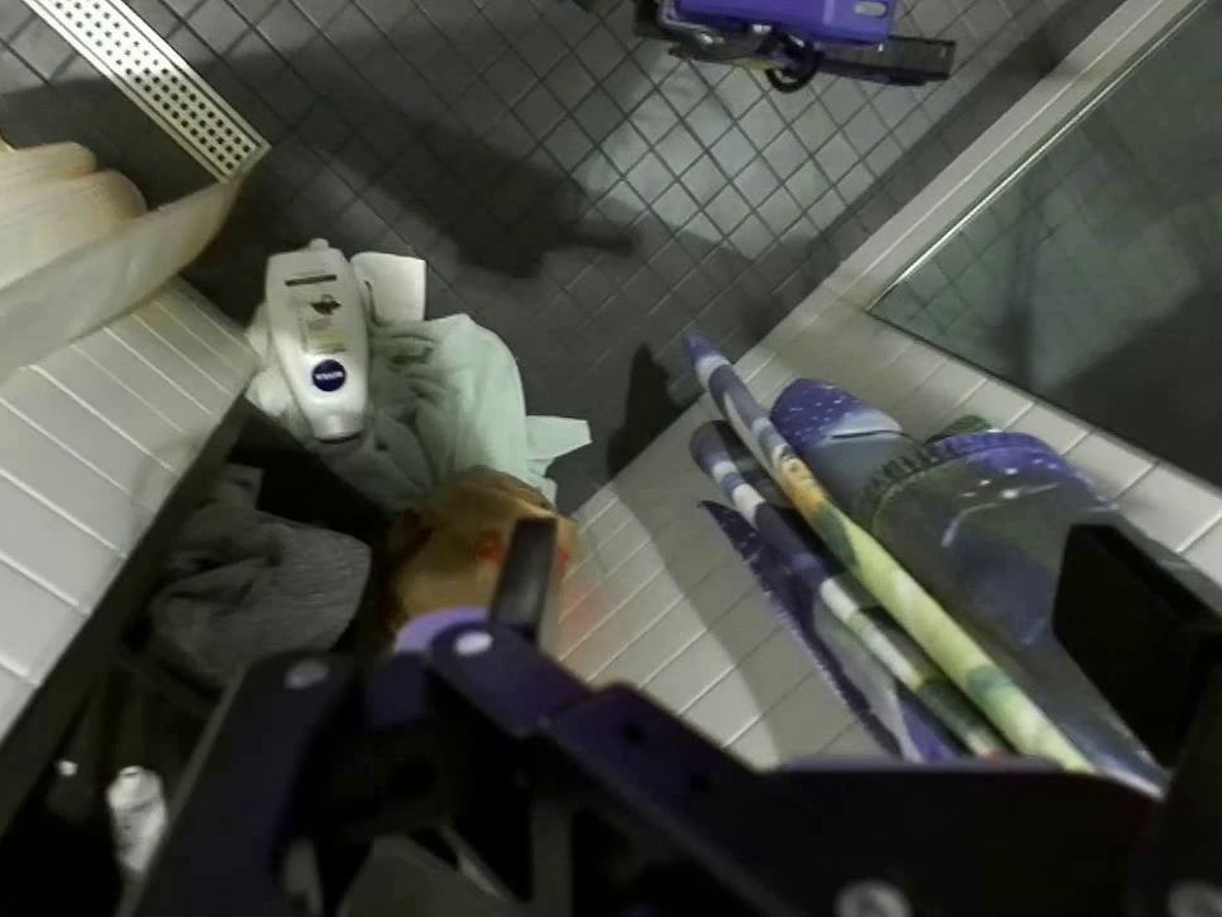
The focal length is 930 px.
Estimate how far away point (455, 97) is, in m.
1.110
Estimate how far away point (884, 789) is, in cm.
9.3
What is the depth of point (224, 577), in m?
0.780
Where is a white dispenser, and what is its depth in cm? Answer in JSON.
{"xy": [313, 291], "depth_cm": 109.0}
